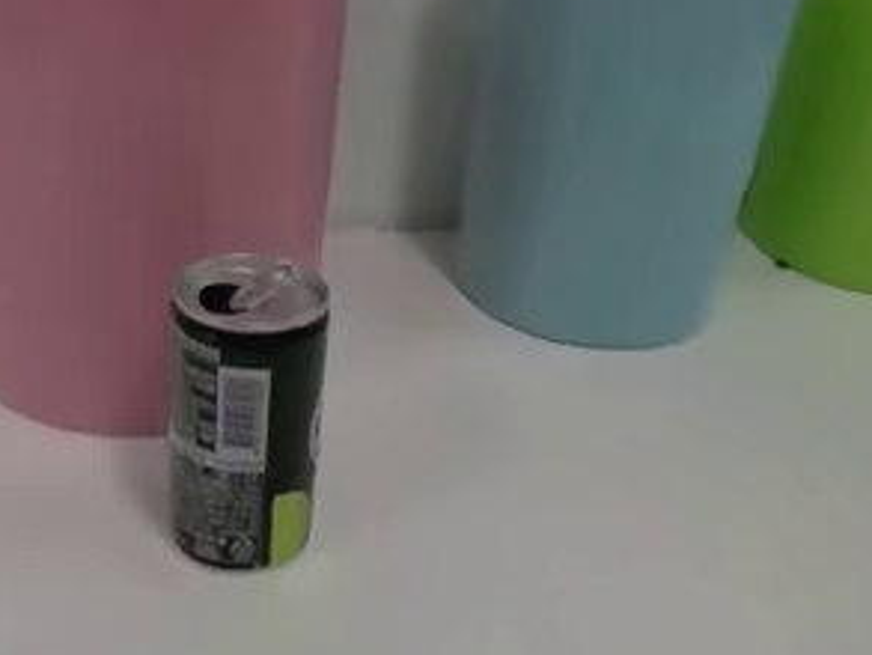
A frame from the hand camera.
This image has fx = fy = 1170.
Bucketing x into two bins where bin 0 is the left half, which does the pink bin at (129, 46) fall in, column 1 or column 0?
Column 0.
Measured horizontally, which side edge of the photo is a longer distance from the light blue bin at (635, 55): right or left?
Left.
